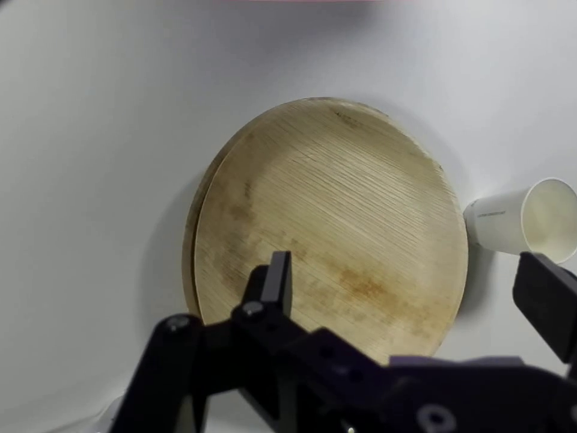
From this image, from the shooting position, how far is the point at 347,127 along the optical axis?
35.2 centimetres

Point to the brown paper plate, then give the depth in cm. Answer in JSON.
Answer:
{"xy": [332, 228], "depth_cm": 35.4}

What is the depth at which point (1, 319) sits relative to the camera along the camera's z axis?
31.0cm

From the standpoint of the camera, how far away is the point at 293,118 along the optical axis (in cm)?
32.4

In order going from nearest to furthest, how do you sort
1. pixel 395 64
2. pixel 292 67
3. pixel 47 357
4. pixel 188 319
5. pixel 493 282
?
pixel 188 319, pixel 47 357, pixel 292 67, pixel 395 64, pixel 493 282

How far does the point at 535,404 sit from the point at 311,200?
0.279 m

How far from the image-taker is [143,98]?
0.342 metres

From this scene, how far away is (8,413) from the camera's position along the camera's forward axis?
0.309 m

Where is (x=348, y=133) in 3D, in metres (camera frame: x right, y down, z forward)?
(0.053, -0.072, 0.356)

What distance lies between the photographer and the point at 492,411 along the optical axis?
75mm

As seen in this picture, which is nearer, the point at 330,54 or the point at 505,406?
the point at 505,406

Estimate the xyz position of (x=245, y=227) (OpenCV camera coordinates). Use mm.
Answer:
(-33, 9, 325)

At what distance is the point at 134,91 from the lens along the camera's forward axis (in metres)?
0.340

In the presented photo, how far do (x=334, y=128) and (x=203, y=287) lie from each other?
0.552 feet

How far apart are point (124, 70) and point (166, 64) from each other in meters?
0.033

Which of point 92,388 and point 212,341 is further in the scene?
point 92,388

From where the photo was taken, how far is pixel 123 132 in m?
0.337

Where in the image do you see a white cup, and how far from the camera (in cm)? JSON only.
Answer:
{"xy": [522, 217], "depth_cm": 34.1}

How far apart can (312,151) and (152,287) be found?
172mm
